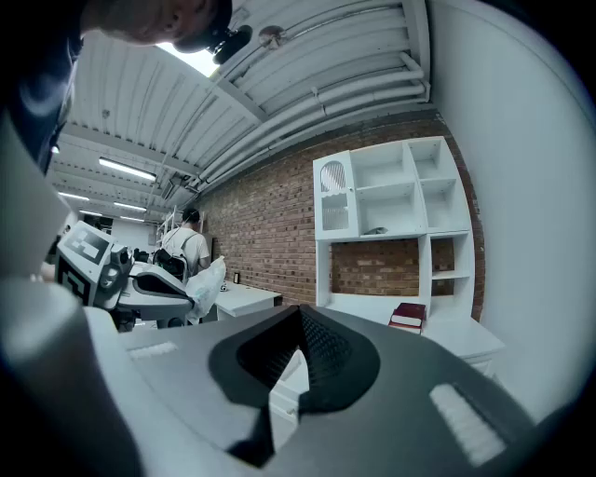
From where the camera stands, is pixel (228, 238) or pixel (286, 132) closer?
A) pixel (286, 132) B) pixel (228, 238)
A)
Is it the case that pixel (296, 248) is closer to the camera than pixel (326, 164)?
A) No B) Yes
A)
In terms of distance from the camera, does pixel (289, 233) exceed pixel (372, 178)?
A) Yes B) No
A)
How far does the camera sit from pixel (210, 161)?
A) 2.33m B) 3.44m
A)
Can you estimate how far pixel (372, 178) is from pixel (289, 233)?
A) 2.05m B) 0.96m C) 0.21m D) 0.45m
B)
